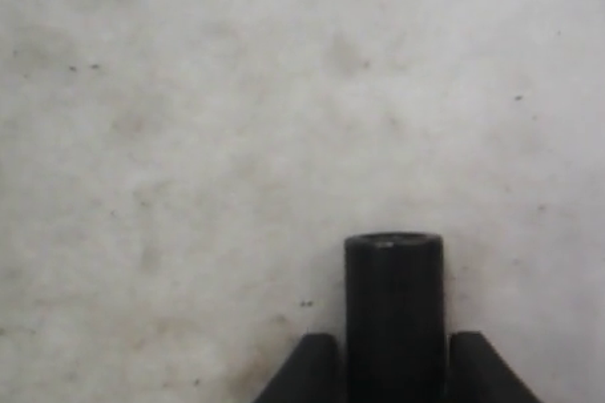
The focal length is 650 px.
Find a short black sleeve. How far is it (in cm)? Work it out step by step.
Position in the image: (394, 323)
Edge pixels: (345, 337), (446, 335)
Span in the image = sqrt((446 - 345)^2 + (337 - 335)^2) = 101 px
Actual span: about 1.8 cm
Depth = focal length * actual span / span in the image = 650 * 1.8 / 101 = 11.6 cm
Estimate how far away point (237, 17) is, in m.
0.120
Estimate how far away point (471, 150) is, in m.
0.126
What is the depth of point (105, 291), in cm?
11.8
